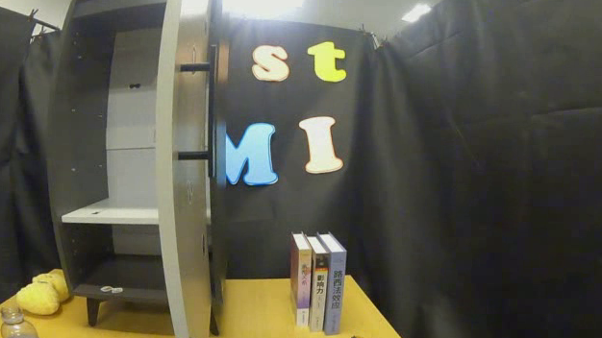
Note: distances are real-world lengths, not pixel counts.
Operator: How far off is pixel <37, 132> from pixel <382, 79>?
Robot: 165.7 cm
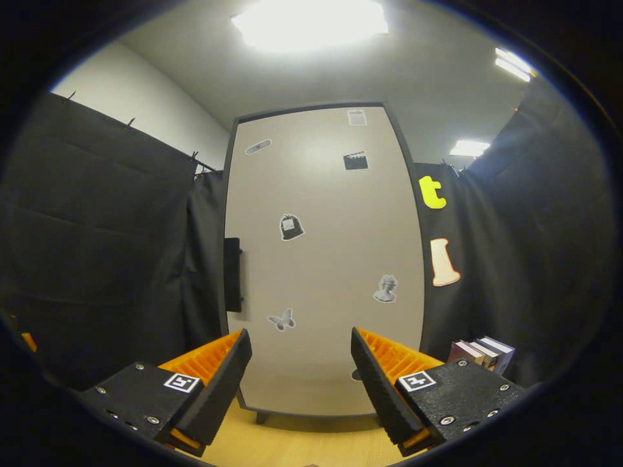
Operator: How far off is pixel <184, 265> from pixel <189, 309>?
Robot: 32.4 cm
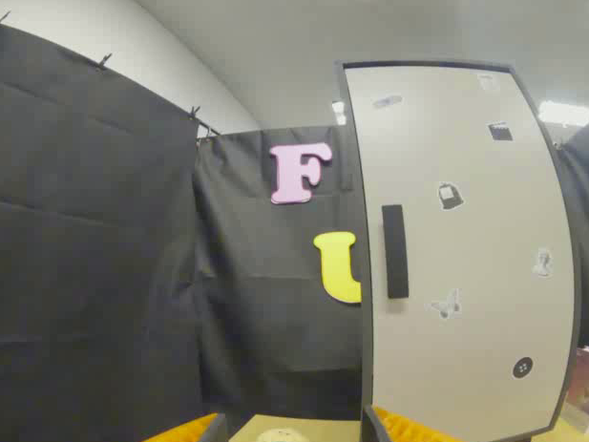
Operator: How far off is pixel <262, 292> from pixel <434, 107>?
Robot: 91.9 cm
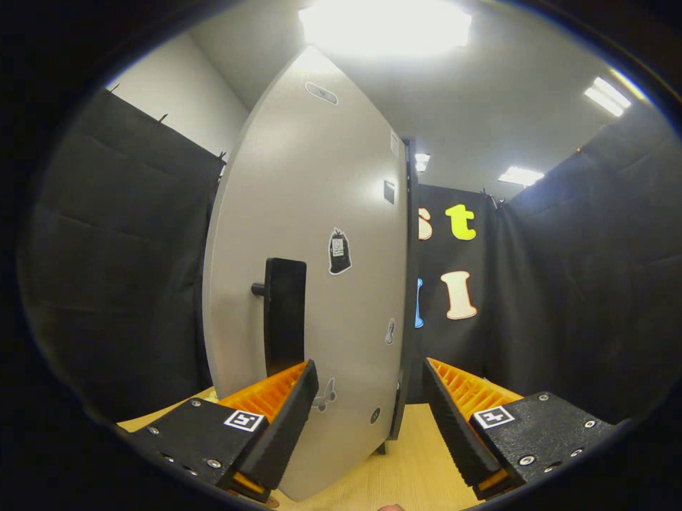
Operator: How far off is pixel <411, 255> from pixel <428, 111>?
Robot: 226.2 cm
